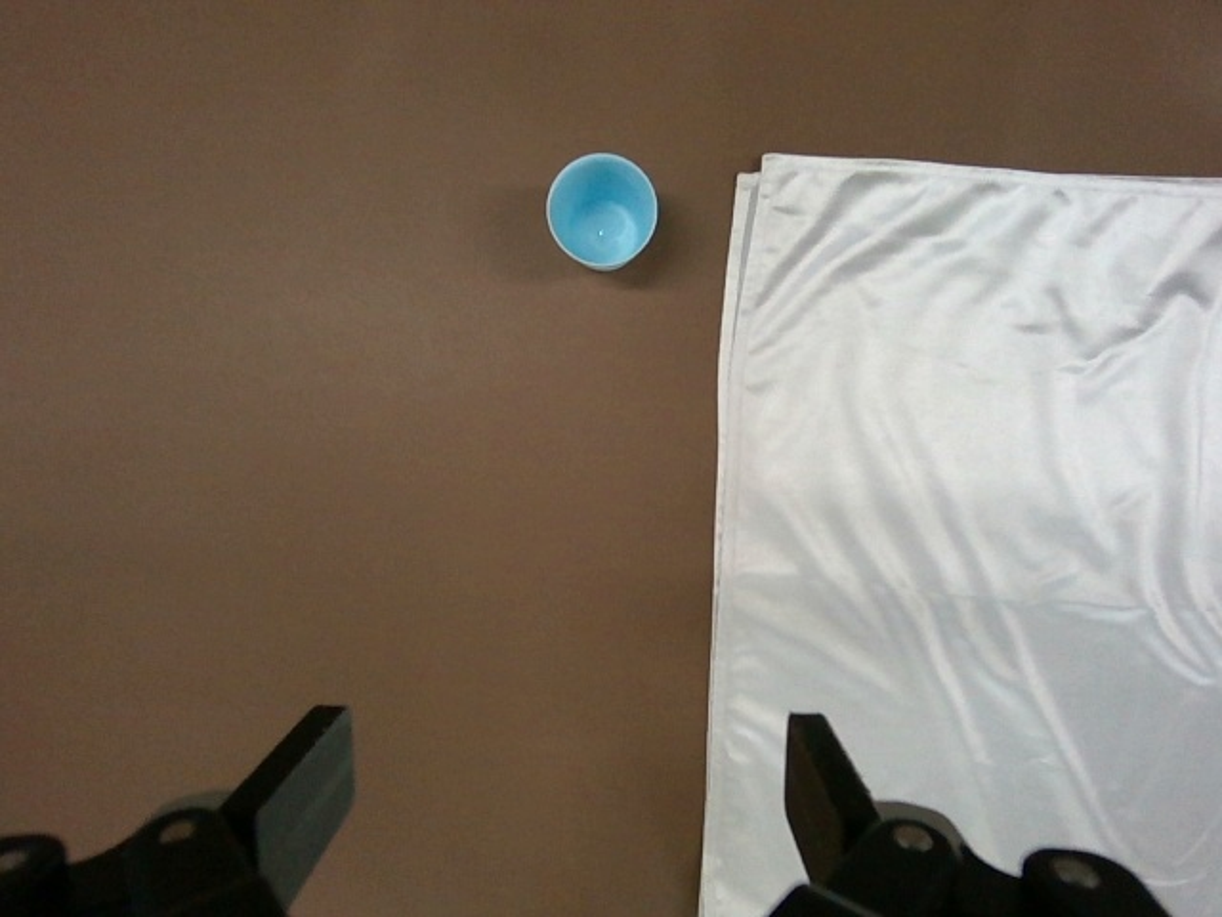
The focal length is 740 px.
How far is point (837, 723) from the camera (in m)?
0.628
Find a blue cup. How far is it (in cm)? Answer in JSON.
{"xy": [600, 199], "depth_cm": 57.7}
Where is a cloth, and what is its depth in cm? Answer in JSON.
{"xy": [969, 472], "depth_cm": 60.9}
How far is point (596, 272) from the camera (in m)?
0.599
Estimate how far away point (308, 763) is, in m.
0.130
